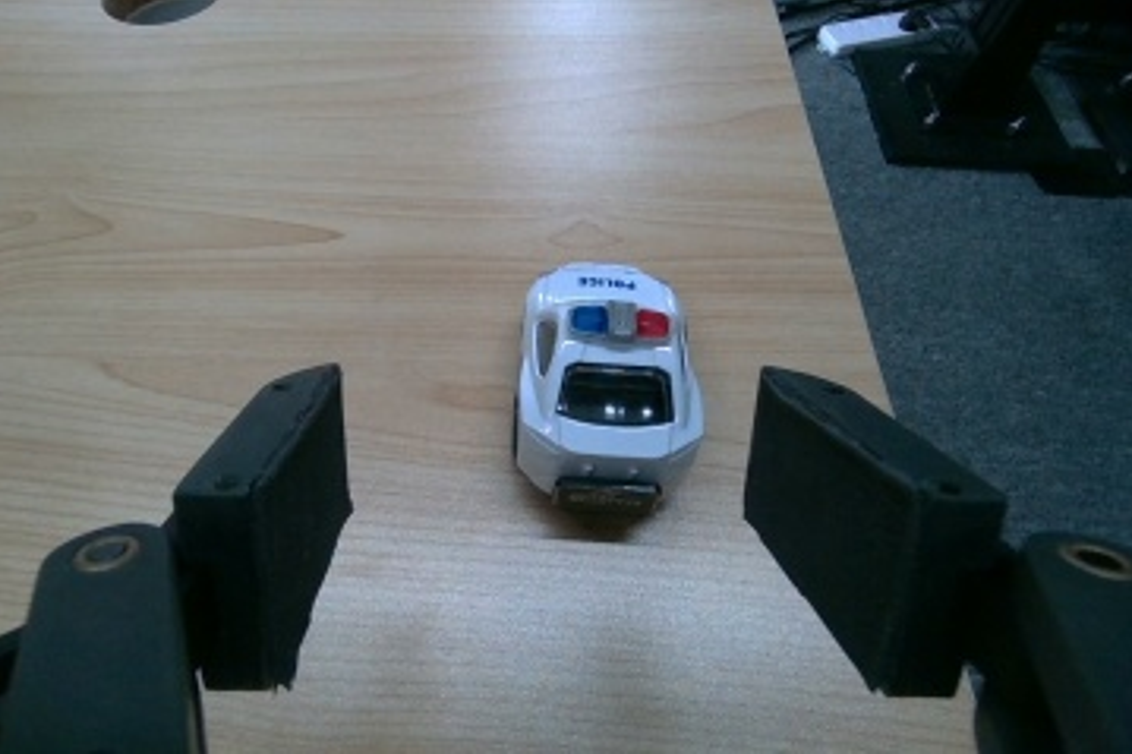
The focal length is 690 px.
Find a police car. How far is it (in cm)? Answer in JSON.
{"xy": [606, 389], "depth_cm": 14.5}
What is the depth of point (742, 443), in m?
0.170
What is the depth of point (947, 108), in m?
1.154
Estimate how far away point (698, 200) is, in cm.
21.5
